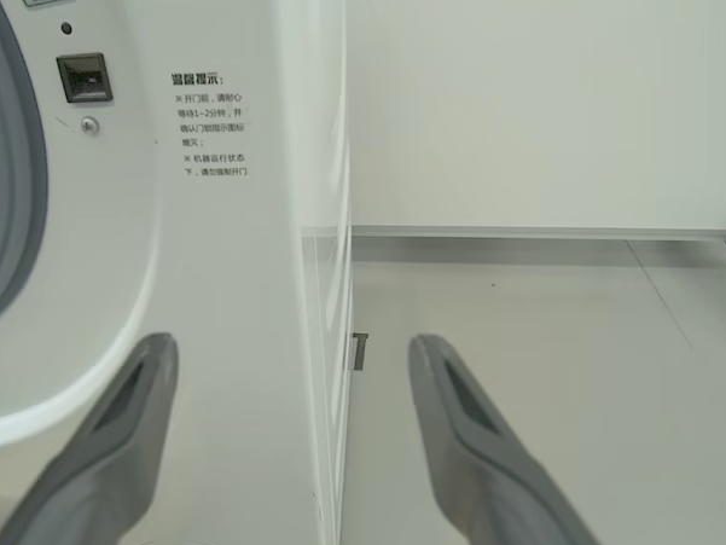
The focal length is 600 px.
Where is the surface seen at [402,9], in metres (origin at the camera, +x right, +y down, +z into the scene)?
(0.046, -0.319, 0.749)

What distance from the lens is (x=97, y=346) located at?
31.8cm

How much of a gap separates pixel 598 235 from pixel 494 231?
147 millimetres

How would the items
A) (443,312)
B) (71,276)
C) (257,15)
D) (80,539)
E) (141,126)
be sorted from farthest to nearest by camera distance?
(443,312)
(71,276)
(141,126)
(257,15)
(80,539)

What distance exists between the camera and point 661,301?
2.926 ft

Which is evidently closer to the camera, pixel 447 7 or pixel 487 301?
pixel 447 7

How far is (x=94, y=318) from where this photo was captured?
30.8 centimetres

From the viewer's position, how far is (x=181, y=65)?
0.733ft

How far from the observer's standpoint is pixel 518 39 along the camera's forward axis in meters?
0.769

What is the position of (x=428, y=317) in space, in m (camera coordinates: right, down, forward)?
(0.088, 0.063, 0.848)

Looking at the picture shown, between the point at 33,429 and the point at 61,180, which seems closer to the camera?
the point at 61,180

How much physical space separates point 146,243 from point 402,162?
2.026 ft

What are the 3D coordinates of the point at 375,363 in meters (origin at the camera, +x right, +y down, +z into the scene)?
(0.014, 0.115, 0.758)

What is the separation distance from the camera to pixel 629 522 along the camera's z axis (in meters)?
0.578

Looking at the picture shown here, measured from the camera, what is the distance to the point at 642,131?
834 millimetres

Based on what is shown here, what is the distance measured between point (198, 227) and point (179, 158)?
33 millimetres

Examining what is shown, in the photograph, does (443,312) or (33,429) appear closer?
(33,429)

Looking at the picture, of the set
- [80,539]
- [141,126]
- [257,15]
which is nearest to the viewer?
[80,539]

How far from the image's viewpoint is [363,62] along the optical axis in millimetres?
784

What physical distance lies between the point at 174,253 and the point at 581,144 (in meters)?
0.706

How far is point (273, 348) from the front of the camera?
297 millimetres

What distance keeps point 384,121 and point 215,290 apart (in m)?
0.598

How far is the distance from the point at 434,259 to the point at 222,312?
0.714m
